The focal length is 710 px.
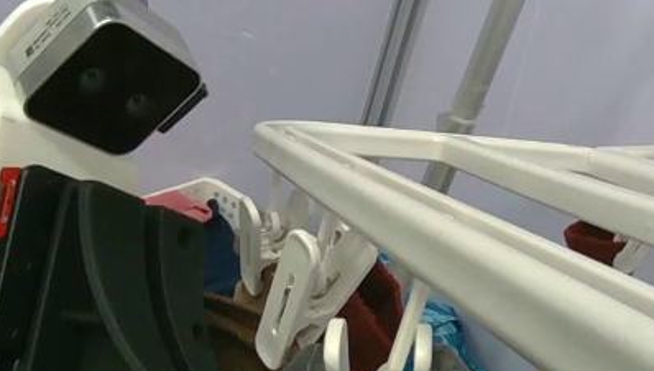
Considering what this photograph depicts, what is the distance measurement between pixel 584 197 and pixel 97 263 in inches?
6.20

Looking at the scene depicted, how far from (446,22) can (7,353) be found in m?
0.746

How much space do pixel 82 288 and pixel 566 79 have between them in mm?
597

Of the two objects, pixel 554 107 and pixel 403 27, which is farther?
pixel 403 27

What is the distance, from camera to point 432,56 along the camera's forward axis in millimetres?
882

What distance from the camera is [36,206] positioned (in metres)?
0.200

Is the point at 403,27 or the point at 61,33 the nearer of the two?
the point at 61,33

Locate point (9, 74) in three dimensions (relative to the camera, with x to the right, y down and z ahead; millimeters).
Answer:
(-92, -32, 219)

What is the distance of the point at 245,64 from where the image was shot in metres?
0.871

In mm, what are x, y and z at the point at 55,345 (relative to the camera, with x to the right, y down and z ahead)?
(-73, 43, 193)

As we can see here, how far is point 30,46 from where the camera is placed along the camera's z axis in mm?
217

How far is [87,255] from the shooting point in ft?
0.638

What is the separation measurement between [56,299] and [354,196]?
8.5 centimetres

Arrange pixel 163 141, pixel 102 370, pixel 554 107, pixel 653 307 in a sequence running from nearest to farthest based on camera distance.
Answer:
1. pixel 653 307
2. pixel 102 370
3. pixel 554 107
4. pixel 163 141

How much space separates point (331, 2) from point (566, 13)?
0.290 meters

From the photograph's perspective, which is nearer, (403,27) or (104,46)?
(104,46)

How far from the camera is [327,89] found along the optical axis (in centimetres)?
93.0

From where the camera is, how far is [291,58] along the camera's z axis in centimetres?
89.1

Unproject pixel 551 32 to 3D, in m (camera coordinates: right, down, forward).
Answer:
(0.224, -0.151, 0.712)

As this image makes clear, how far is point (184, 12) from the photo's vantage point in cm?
81.4

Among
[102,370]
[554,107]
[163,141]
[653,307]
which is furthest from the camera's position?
[163,141]

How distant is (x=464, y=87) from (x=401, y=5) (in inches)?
16.53

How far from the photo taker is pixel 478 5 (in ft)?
2.687
